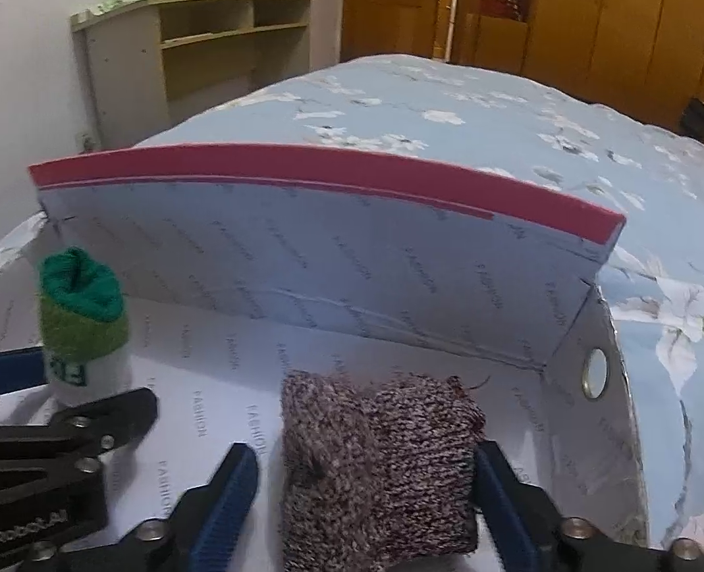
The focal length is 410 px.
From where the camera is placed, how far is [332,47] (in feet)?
9.595

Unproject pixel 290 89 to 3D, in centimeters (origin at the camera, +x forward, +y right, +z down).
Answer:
(62.3, -10.4, -33.5)

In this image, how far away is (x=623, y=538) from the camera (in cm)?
7.1

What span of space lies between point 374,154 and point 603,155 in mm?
554

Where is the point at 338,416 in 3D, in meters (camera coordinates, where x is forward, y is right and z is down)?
(0.103, -0.004, 0.034)

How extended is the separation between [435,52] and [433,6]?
15.43 inches

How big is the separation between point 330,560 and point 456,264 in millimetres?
104

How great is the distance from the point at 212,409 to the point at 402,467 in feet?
0.297

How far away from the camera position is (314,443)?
0.094 m

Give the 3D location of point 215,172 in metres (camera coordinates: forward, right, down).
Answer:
(0.145, -0.052, -0.044)

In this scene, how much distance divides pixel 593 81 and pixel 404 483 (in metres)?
2.882

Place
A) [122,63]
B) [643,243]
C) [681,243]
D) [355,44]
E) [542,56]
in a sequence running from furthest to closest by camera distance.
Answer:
1. [355,44]
2. [542,56]
3. [122,63]
4. [681,243]
5. [643,243]

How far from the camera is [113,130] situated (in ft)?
3.973

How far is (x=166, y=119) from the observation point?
3.753 ft

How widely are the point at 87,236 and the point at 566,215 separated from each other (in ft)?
0.728

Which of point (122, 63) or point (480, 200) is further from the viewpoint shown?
point (122, 63)

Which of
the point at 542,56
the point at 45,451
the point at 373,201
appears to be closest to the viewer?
the point at 45,451

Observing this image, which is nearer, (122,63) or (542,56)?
(122,63)

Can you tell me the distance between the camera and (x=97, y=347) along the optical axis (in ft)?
0.451

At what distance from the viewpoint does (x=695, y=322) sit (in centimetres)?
18.8

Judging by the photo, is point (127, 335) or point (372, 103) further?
point (372, 103)

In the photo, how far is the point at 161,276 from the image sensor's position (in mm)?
194

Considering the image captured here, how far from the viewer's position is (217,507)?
7.9cm
